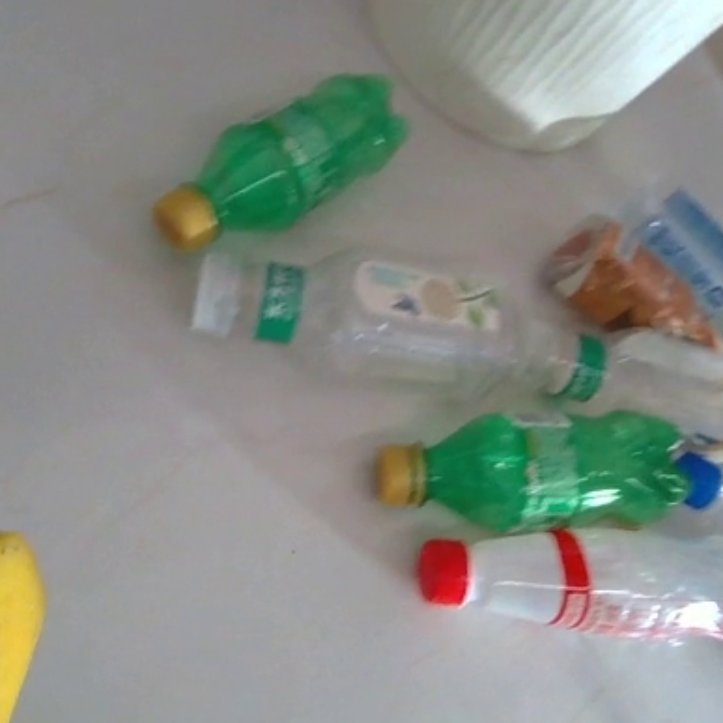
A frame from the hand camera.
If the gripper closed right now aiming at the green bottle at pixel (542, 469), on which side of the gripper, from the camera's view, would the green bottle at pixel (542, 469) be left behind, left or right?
Right
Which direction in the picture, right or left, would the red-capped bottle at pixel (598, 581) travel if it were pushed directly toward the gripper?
Left
